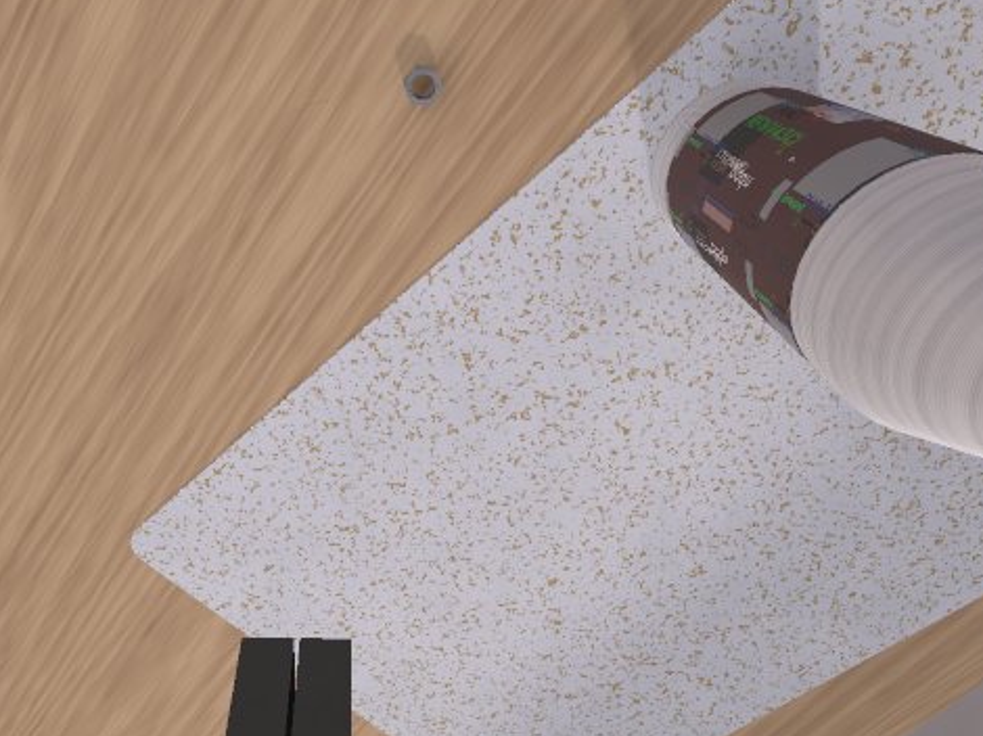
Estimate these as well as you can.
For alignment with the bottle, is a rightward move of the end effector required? Yes.
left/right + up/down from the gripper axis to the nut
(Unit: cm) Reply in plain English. The offset is 2.5 cm to the right and 3.9 cm up.
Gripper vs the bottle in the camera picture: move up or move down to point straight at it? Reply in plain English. It has to go up to point at the bottle.
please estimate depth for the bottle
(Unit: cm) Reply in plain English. The depth is 12.8 cm.
